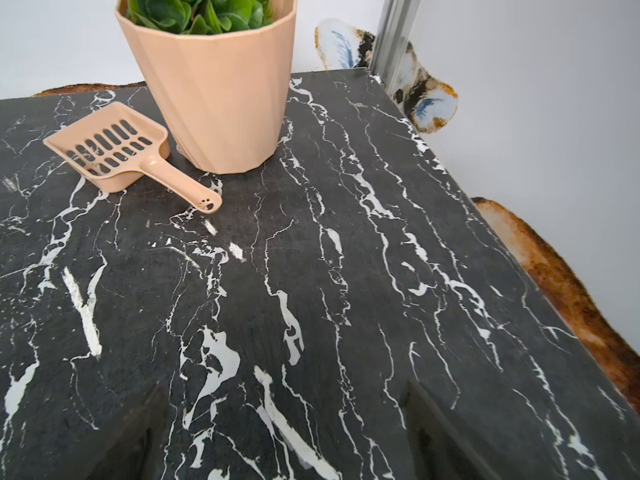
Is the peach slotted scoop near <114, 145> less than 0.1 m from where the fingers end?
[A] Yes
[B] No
[B] No
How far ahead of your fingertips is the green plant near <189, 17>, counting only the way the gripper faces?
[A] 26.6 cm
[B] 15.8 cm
[B] 15.8 cm
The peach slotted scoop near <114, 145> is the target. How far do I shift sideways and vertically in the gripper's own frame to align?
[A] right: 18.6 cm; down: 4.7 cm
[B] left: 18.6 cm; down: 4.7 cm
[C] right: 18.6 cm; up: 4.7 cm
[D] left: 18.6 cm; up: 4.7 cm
[D] left: 18.6 cm; up: 4.7 cm
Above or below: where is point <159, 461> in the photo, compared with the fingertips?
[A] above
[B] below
[B] below
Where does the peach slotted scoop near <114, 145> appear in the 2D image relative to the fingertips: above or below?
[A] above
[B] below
[A] above
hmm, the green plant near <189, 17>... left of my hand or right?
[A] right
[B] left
[B] left
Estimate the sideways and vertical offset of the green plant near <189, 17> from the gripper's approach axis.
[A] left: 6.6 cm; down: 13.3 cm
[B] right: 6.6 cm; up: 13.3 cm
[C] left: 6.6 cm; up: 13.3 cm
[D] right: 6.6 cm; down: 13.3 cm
[C] left: 6.6 cm; up: 13.3 cm
